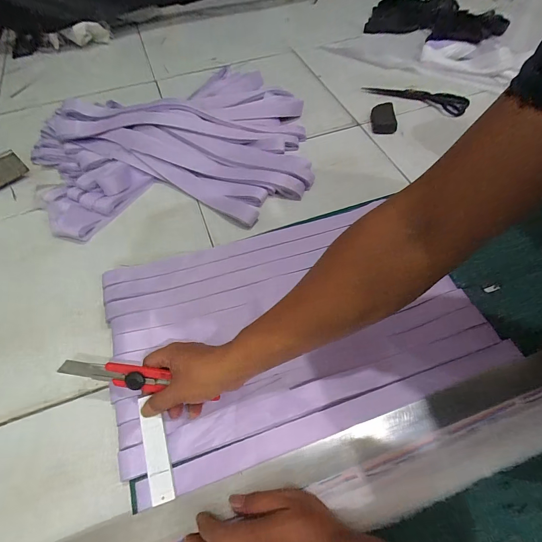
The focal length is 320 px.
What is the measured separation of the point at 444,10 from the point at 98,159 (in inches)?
45.44

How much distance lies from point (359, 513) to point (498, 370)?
0.246m

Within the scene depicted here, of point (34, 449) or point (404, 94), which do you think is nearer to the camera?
point (34, 449)

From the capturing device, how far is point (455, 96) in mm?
761

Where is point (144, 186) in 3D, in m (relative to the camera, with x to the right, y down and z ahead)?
(-0.241, -0.160, 0.628)

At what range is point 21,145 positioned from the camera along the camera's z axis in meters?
0.710

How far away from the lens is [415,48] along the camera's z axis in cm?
88.5

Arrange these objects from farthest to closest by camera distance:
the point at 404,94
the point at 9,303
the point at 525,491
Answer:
1. the point at 404,94
2. the point at 9,303
3. the point at 525,491

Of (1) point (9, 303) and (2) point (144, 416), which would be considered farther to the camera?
(1) point (9, 303)

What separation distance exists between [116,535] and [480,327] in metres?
0.499

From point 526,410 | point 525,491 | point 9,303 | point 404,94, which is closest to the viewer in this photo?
point 525,491

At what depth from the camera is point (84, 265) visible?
1.775 ft

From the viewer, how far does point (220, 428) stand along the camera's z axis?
0.377 metres

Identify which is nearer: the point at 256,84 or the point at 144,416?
the point at 144,416

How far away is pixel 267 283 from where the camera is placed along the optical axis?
0.496 m

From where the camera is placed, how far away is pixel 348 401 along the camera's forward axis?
15.23 inches

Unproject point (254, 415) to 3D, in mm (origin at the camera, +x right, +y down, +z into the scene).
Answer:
(-19, 178, 381)

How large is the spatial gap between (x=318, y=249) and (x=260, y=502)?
360 millimetres

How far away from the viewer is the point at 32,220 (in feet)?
1.970

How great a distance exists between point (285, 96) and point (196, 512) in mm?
782

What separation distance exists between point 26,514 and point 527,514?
1.800 ft

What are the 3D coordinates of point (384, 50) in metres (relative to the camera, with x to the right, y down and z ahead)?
(0.310, -0.596, 0.895)

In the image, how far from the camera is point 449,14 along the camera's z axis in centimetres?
104.2
